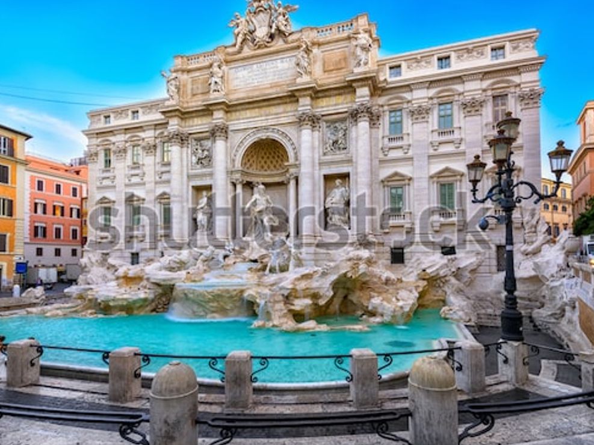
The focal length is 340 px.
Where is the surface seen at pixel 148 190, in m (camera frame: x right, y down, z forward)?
(-11.23, -2.38, 25.91)

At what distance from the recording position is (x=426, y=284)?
16114mm

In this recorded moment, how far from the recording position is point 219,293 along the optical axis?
46.0 feet

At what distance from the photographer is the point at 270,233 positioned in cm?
2121

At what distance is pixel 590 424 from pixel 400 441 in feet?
7.26

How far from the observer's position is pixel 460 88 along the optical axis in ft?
65.0

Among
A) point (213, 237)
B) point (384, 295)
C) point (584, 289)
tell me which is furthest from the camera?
point (213, 237)

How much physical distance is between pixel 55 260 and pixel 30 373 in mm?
32916

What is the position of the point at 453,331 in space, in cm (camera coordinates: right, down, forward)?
(525, 368, 1160)

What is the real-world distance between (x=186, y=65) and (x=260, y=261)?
16103mm

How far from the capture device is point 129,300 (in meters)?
14.9

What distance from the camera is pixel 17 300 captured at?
57.0ft

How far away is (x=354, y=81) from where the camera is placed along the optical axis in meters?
20.2

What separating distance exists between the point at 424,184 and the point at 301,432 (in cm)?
1798

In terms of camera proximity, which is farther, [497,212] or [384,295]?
[497,212]

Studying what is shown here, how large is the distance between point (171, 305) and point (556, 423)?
45.4 feet

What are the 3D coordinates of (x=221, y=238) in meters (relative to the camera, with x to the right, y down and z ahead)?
(-4.91, 1.04, 22.08)

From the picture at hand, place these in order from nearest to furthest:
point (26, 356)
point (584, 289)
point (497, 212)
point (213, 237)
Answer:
1. point (26, 356)
2. point (584, 289)
3. point (497, 212)
4. point (213, 237)

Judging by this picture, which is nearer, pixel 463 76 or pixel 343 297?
pixel 343 297

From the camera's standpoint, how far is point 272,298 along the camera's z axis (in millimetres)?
13086

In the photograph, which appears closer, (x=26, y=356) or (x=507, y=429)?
(x=507, y=429)

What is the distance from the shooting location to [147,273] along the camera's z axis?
16.1 metres

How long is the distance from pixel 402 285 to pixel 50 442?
14.2 m
